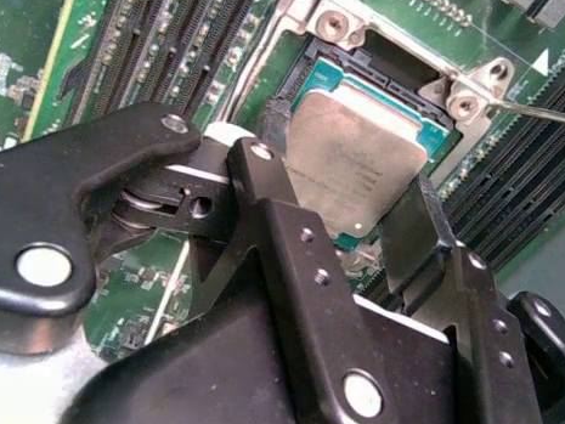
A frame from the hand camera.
Could you estimate how far the surface at x=170, y=224 is from the camera?
(a) 7.3 inches (b) 1.4 inches (c) 2.5 inches (d) 4.2 inches
(d)
Could you estimate how far the surface at x=369, y=6 is from the camera?
(a) 5.0 inches (b) 7.6 inches
(a)
Could you estimate how far the surface at x=452, y=85 is from the camera?
(a) 3.3 inches (b) 5.3 inches
(b)
Could you estimate how far the surface at x=490, y=66 is from the camera?
(a) 7.8 inches (b) 3.6 inches (c) 5.3 inches
(c)
